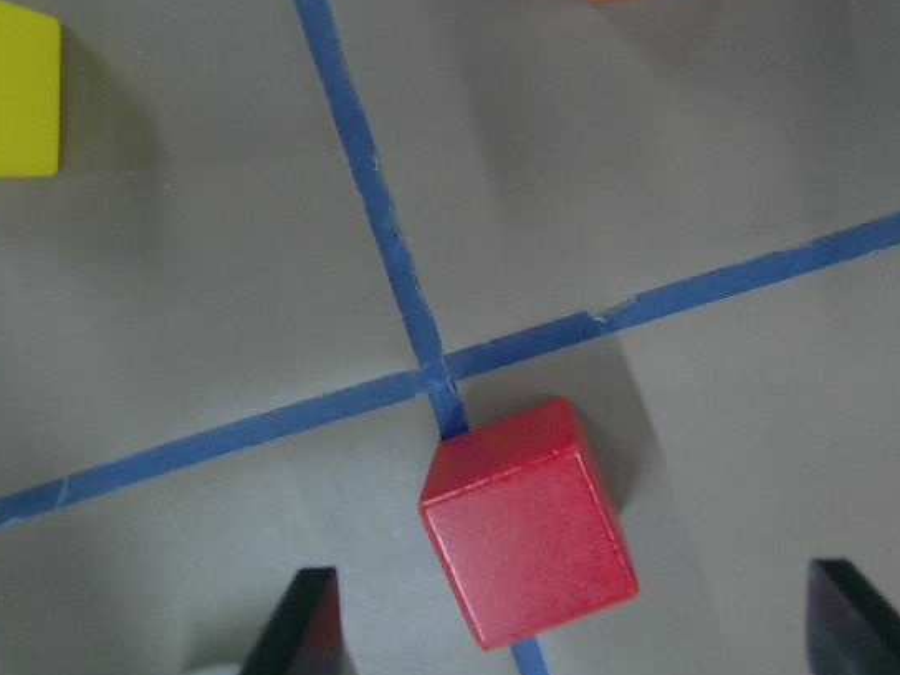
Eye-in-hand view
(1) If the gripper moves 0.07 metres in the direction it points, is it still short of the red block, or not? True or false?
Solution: False.
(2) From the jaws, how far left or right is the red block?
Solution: Left by 0.011 metres.
